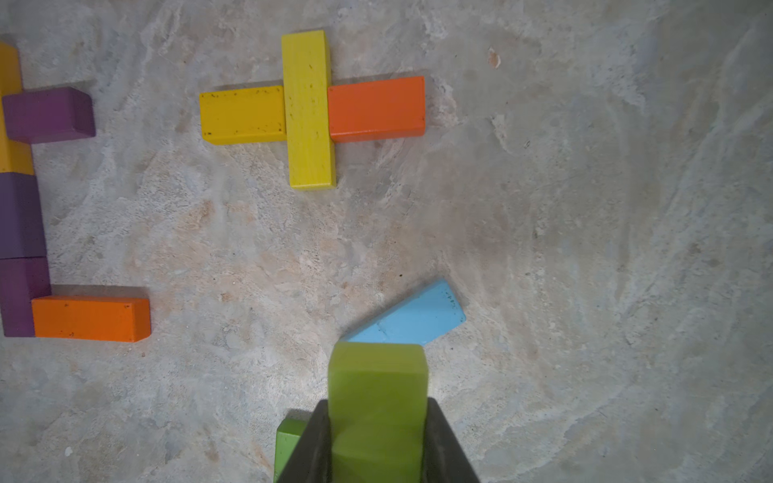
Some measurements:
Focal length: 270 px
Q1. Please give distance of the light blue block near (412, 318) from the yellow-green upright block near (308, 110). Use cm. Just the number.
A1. 14.5

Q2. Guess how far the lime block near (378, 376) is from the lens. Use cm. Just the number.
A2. 7.5

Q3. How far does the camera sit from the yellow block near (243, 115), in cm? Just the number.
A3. 18.3

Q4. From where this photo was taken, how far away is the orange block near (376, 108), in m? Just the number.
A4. 0.171

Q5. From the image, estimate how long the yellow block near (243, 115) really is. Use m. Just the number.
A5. 0.060

